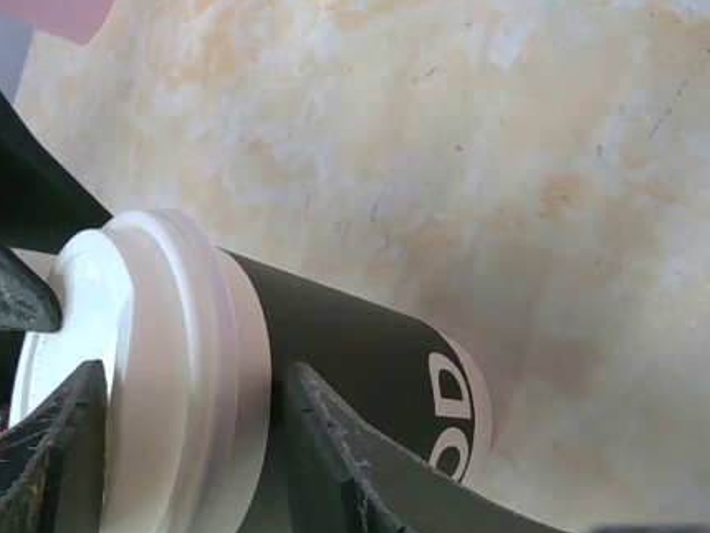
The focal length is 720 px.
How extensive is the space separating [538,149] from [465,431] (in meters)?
0.085

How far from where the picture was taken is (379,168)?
0.892 ft

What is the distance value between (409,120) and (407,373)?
0.106 meters

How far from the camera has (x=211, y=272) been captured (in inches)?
5.99

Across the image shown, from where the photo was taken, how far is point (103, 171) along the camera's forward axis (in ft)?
1.506

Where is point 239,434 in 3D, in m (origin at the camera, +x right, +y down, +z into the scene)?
(-0.024, 0.034, 0.144)

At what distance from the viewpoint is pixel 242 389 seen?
0.475 ft

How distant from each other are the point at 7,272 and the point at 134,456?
0.063m

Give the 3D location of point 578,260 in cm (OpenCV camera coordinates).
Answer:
(5.9, -0.1, 20.9)

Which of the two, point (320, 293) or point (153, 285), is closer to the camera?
point (153, 285)

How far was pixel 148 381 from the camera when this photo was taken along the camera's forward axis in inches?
5.48

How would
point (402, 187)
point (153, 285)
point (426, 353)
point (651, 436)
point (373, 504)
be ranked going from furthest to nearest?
point (402, 187), point (426, 353), point (651, 436), point (153, 285), point (373, 504)

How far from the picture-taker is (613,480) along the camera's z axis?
192 mm

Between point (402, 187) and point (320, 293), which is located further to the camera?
point (402, 187)

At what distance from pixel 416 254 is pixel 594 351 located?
7.0cm

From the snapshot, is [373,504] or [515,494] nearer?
[373,504]

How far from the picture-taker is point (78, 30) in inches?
20.04

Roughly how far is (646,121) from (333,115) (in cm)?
12.8

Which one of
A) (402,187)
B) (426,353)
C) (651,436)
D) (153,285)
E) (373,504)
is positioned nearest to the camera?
(373,504)

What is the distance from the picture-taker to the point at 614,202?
0.673 ft

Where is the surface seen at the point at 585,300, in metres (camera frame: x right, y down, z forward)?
(0.060, 0.009, 0.206)

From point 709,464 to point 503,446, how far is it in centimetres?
5.3

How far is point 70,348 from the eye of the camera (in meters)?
0.164
